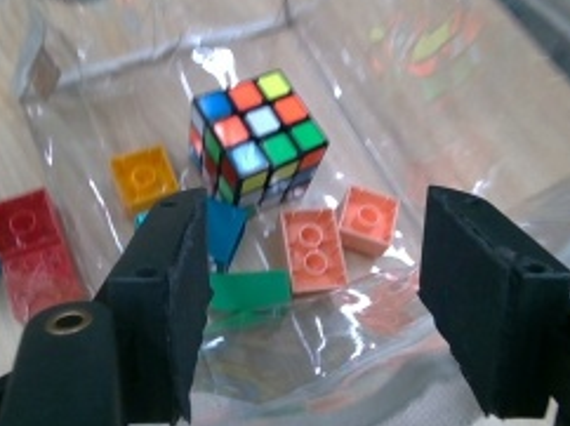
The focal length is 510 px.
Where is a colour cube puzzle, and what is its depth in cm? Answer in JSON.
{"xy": [255, 135], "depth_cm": 27.0}
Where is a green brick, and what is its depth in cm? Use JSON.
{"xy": [246, 290], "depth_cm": 25.7}
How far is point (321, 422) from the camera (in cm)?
10.1
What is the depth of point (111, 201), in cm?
30.2
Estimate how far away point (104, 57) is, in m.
0.343
